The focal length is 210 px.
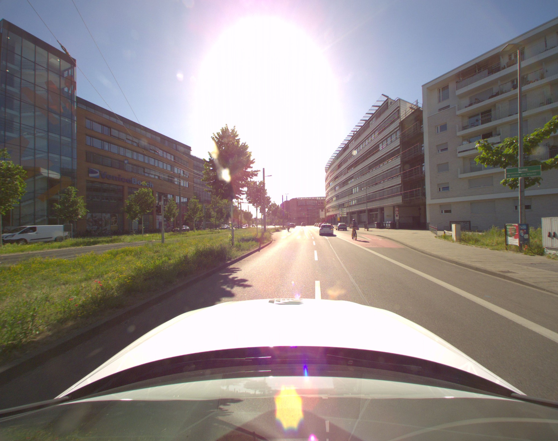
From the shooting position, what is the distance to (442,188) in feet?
96.8

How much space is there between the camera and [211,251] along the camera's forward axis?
774 cm

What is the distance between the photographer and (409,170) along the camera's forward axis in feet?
118

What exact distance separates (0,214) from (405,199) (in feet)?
198

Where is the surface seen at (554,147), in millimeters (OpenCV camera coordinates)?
(27380, -7171, 21060)

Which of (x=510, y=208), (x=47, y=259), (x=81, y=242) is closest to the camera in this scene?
(x=47, y=259)

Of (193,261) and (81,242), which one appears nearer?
(193,261)

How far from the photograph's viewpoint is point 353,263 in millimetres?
7745

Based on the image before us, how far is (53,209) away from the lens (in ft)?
89.6

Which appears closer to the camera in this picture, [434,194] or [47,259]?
[47,259]

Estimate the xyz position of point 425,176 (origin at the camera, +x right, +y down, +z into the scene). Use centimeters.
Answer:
(2198, -644, 3221)

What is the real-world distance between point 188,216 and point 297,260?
54756 mm

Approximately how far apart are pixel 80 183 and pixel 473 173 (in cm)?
6182

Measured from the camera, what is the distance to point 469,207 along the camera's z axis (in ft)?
89.5

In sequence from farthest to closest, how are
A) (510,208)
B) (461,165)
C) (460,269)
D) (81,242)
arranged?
(461,165) → (510,208) → (81,242) → (460,269)

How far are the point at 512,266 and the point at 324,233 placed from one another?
1930cm

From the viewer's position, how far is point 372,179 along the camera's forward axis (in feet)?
149

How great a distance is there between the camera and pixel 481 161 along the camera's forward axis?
1270cm

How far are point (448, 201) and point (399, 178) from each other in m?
8.96

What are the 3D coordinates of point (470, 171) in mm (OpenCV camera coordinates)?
(24381, -6114, 27101)

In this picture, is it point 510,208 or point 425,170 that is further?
point 425,170

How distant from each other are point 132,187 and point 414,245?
181 feet

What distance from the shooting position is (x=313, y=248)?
39.7 ft
